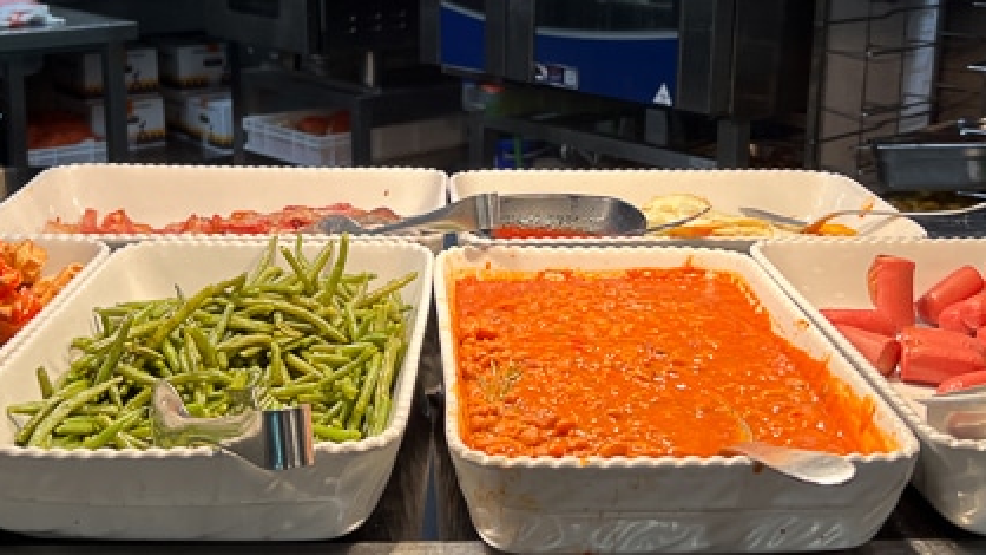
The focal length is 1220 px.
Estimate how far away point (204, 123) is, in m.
6.133
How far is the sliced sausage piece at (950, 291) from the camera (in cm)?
151.7
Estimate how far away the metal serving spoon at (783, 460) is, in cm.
94.4
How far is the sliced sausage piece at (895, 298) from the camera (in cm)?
148.9
